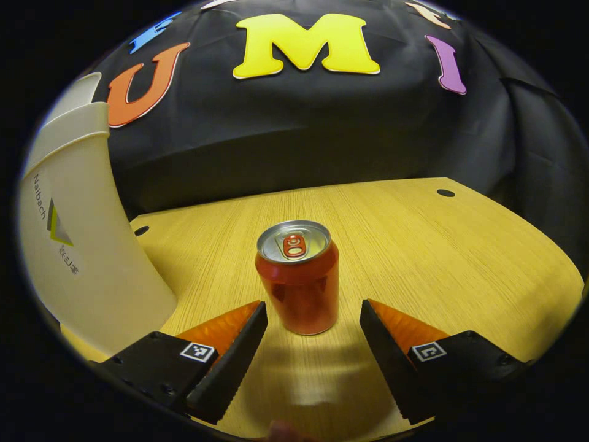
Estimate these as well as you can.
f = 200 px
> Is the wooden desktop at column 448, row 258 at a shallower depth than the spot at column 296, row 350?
nope
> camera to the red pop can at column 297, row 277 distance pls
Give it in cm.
12.3 centimetres
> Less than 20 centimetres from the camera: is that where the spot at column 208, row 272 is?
nope
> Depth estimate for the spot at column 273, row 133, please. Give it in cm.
40.4 centimetres
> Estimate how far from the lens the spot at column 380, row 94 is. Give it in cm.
34.4 centimetres
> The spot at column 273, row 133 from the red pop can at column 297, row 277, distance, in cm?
39.0 centimetres
